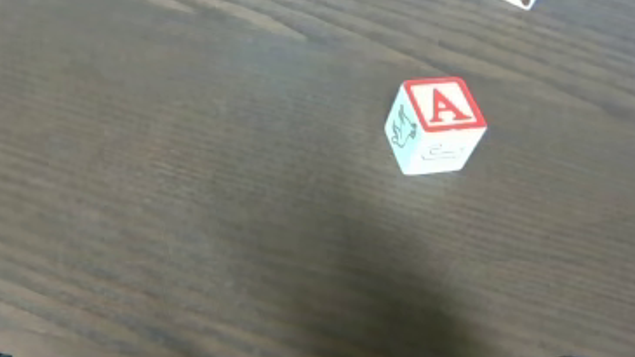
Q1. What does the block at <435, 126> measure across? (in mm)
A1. 42 mm

